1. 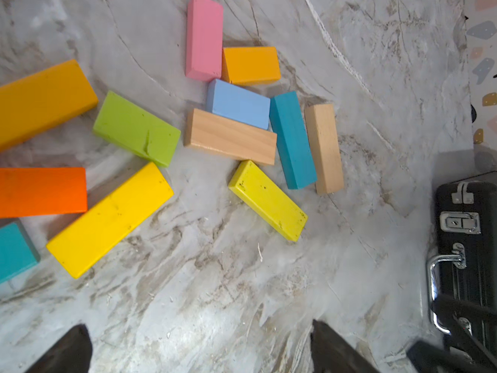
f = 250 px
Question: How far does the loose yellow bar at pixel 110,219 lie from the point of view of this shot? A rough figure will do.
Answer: ~7 inches

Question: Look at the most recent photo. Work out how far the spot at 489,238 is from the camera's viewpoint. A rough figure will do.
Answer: ~16 inches

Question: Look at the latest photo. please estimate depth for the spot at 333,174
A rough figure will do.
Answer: ~12 inches

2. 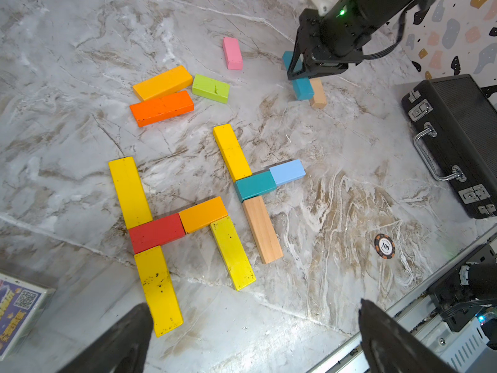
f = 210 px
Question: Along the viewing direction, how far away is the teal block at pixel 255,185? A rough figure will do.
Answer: ~13 inches

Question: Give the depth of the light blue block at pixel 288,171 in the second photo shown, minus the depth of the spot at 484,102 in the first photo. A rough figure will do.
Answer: -8 inches

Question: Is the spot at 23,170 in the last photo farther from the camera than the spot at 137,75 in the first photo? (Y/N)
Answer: Y

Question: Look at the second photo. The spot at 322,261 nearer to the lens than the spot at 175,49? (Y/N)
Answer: Y

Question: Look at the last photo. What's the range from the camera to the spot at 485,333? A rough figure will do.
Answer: ~13 inches

